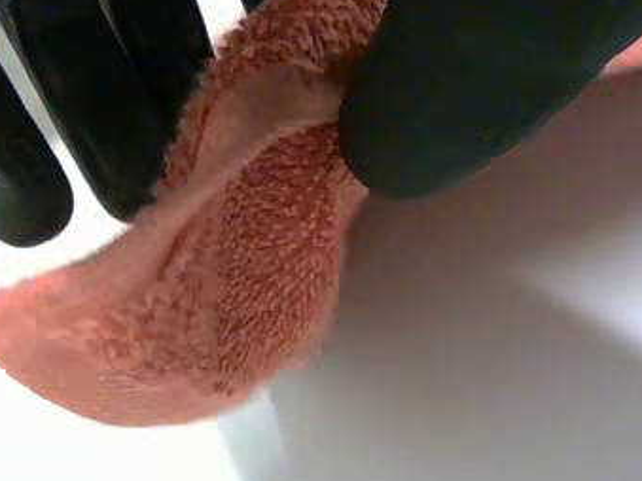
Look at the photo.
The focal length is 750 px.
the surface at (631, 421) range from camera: 16.7 centimetres
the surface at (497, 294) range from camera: 20.8 centimetres
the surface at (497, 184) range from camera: 23.5 centimetres
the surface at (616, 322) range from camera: 18.3 centimetres
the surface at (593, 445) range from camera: 16.8 centimetres
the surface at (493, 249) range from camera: 21.9 centimetres
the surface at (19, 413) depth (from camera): 34.2 centimetres
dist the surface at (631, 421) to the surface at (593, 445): 0.9 centimetres
